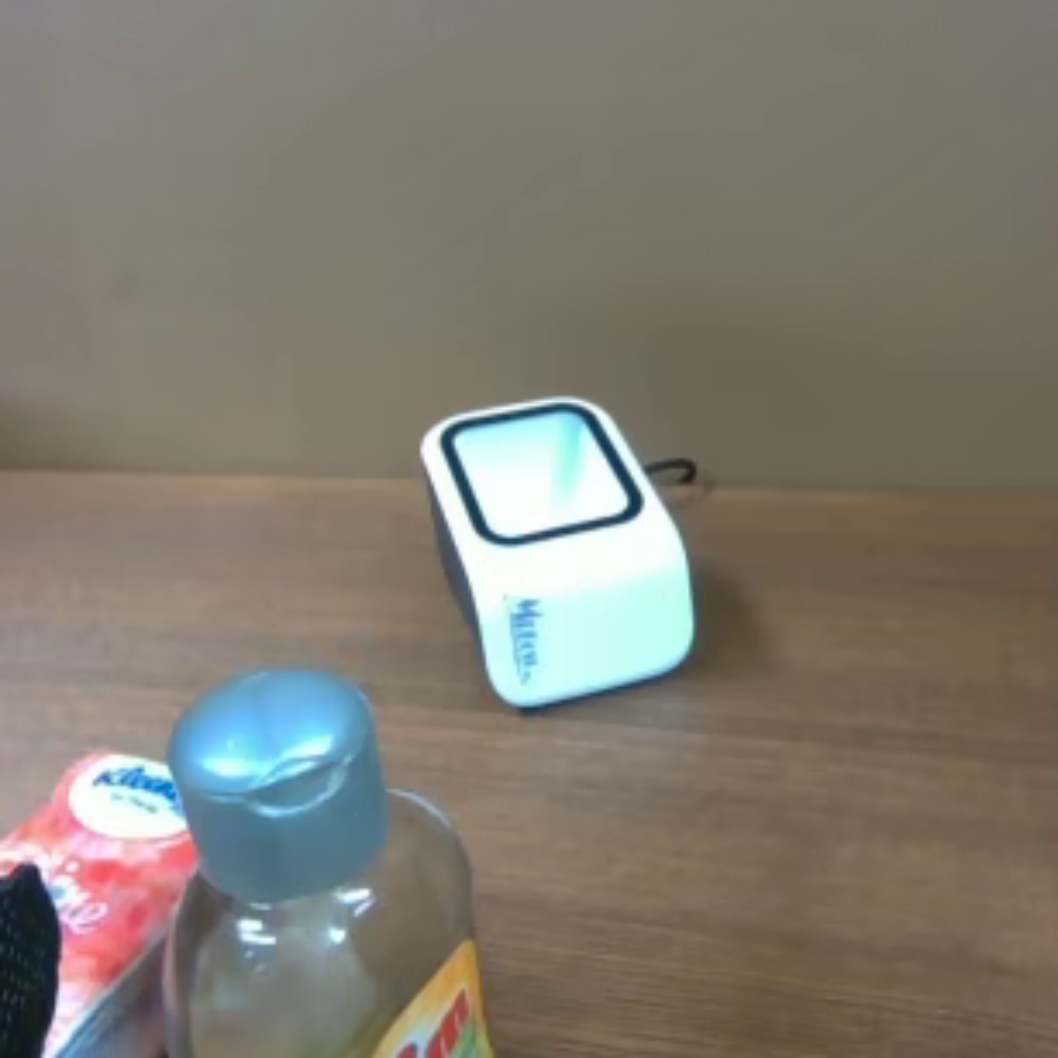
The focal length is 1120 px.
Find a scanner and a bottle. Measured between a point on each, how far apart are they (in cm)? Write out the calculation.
Scanner: at (553, 553), depth: about 44.5 cm
Bottle: at (315, 939), depth: about 17.3 cm
Offset in the image plane: about 6.0 cm
Depth offset = 44.5 - 17.3 = 27.2 cm
Distance = sqrt(offset in the image plane^2 + depth offset^2) = sqrt(6.0^2 + 27.2^2) = 27.9 cm
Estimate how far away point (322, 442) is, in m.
0.691
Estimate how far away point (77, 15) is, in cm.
60.2
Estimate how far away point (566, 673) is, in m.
0.452
